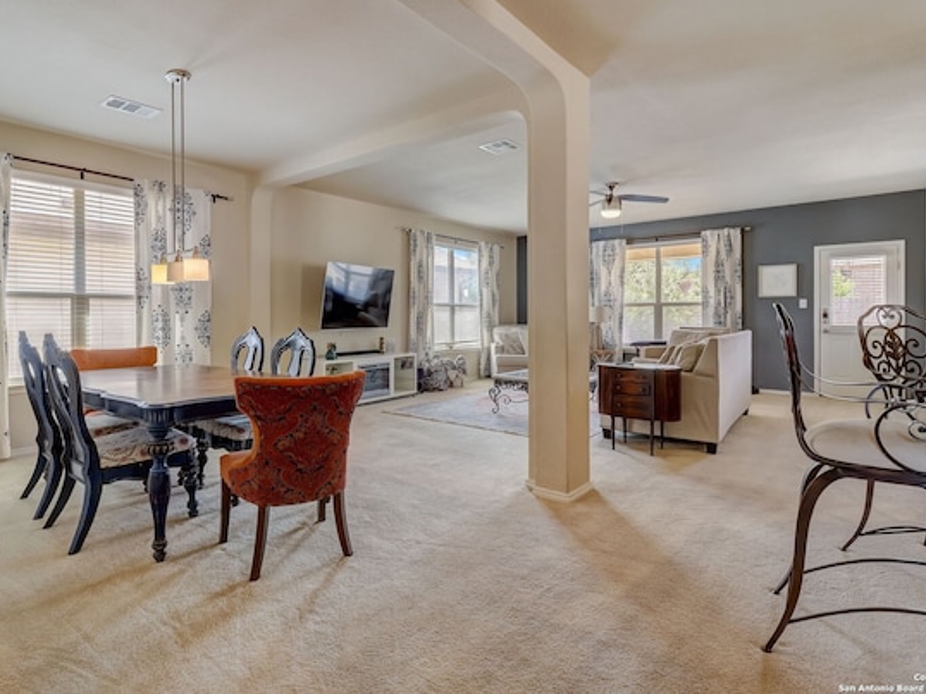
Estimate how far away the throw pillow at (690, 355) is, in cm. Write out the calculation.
Edges: (704, 339), (688, 372)
Physical span ≈ 29.9 cm
Apparent span = sqrt((704 - 688)^2 + (372 - 339)^2) = 37 px
Focal length ≈ 540 px
Distance from the camera = focal length * physical span / apparent span = 540 * 29.9 / 37 = 436.4 cm
